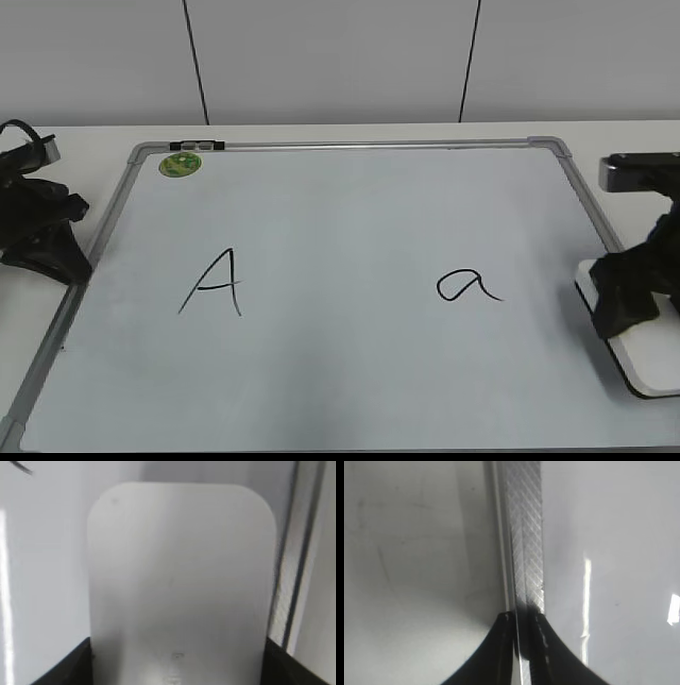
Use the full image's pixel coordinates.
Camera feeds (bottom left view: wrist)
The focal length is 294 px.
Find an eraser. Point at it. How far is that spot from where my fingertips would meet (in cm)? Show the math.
Where the fingertips would meet: at (175, 656), depth ≈ 12.1 cm
Eraser: at (179, 581), depth ≈ 9.4 cm
Forward = object depth - fingertip depth = 9.4 - 12.1 = -2.7 cm
Right of the fingertips ≈ 0.2 cm
Down from the fingertips ≈ -3.0 cm
Distance = sqrt(forward^2 + right^2 + down^2) = sqrt((-2.7)^2 + 0.2^2 + (-3.0)^2) = 4.0 cm
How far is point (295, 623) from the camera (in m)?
0.183
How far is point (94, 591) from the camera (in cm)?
9.6
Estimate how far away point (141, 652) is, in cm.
9.9
